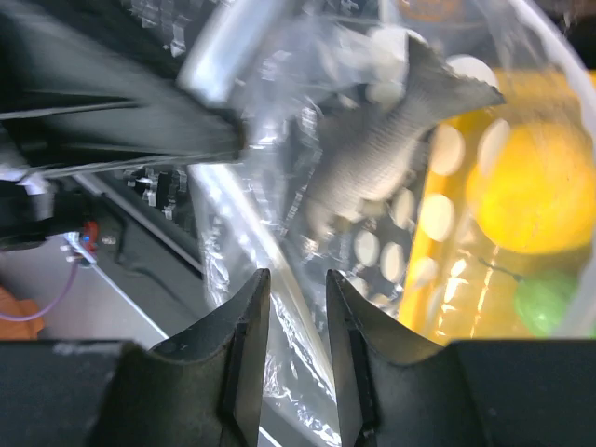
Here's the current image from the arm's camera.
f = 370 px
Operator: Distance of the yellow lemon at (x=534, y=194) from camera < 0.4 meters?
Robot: yes
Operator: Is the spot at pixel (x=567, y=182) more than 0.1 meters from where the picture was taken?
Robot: yes
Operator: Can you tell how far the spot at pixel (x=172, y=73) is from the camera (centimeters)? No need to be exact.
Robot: 12 centimeters
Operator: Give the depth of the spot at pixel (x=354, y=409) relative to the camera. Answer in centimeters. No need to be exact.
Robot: 7 centimeters
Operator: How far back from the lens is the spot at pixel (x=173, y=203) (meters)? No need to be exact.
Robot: 0.46 meters
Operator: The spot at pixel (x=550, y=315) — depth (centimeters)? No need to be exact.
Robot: 23 centimeters
